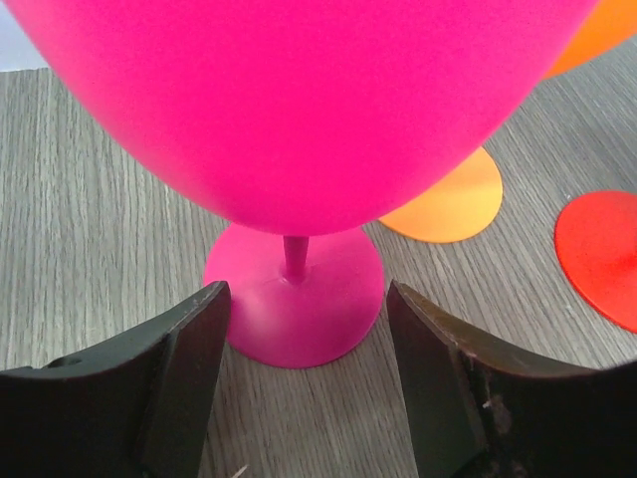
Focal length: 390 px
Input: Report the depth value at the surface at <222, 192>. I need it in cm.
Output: It's 6cm away.
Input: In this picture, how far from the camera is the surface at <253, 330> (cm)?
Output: Close to 15cm.
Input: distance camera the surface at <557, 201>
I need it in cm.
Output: Around 19cm.
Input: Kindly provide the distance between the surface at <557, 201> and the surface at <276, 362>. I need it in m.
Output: Best guess: 0.16m.
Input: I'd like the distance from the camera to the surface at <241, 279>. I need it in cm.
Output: That's 16cm.
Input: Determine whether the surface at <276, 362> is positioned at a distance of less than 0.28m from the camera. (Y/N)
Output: Y
